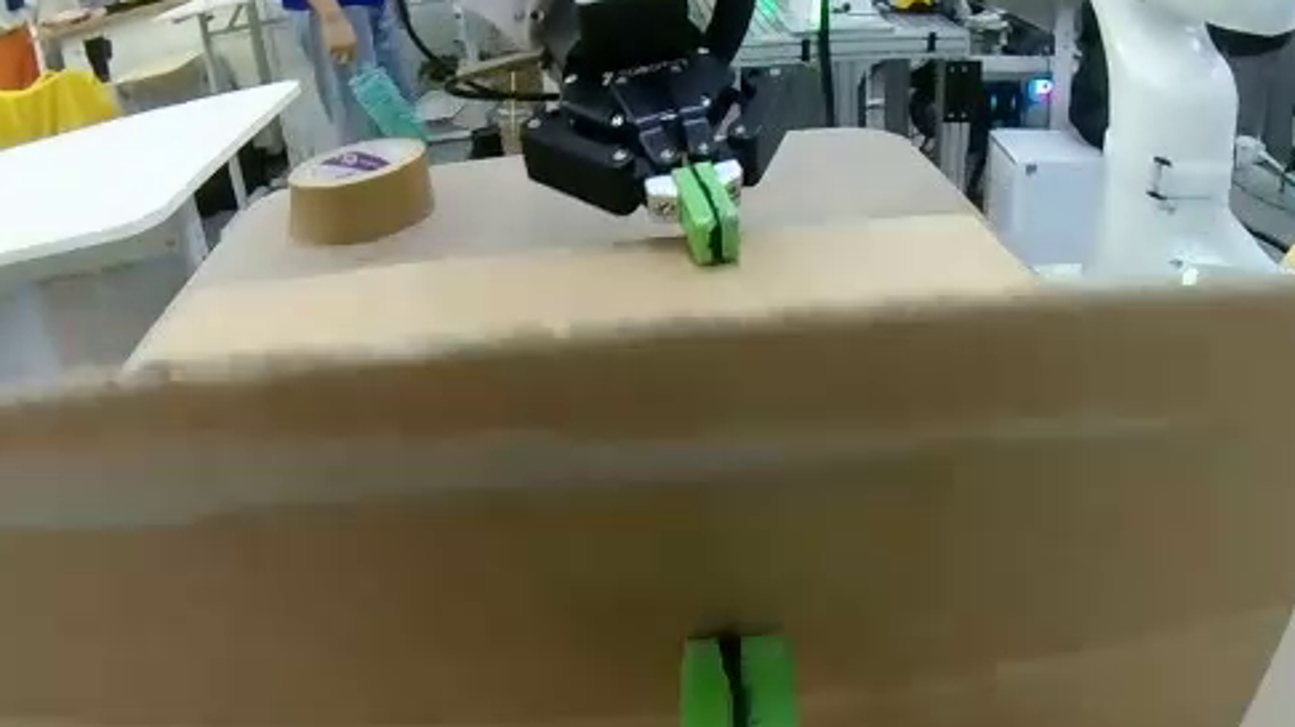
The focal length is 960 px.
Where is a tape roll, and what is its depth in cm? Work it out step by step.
Position in the image: (358, 193)
Endpoints: (291, 206), (430, 179)
Apparent size = sqrt((430 - 291)**2 + (206 - 179)**2) = 142 px
Real size ~ 11.1 cm
Distance = focal length * real size / apparent size = 960 * 11.1 / 142 = 75.0 cm
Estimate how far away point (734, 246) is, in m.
0.366
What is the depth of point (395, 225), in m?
0.721
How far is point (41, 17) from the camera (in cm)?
348.9
